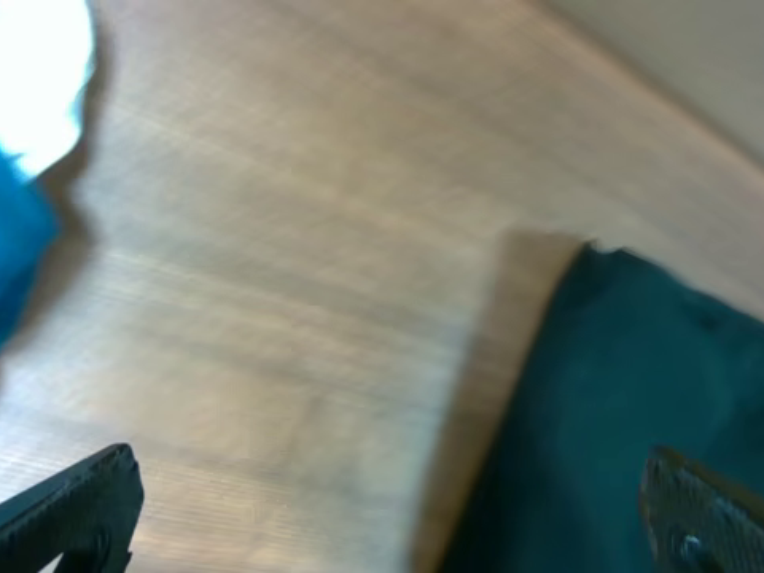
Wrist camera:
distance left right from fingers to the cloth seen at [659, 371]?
0.17 meters to the right
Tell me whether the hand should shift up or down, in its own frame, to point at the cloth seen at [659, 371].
down
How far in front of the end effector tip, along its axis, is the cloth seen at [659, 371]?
0.20 meters
